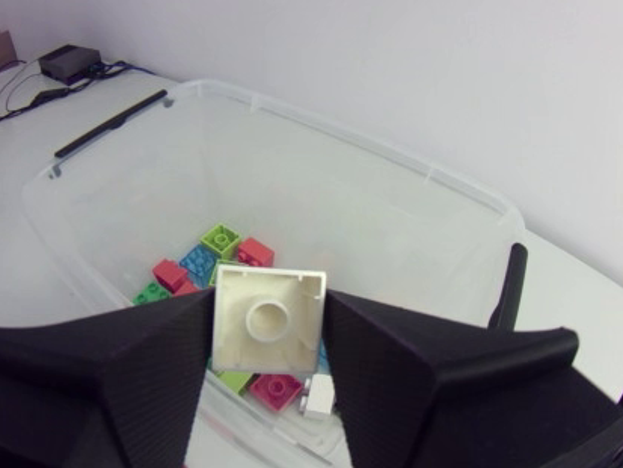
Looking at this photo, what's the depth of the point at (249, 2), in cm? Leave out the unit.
44.9
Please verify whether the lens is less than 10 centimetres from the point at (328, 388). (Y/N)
N
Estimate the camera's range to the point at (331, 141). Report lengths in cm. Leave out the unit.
23.5
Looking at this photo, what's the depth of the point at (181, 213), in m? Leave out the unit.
0.314
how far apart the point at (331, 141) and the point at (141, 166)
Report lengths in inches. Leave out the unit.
6.0
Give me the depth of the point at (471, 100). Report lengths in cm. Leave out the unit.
38.7
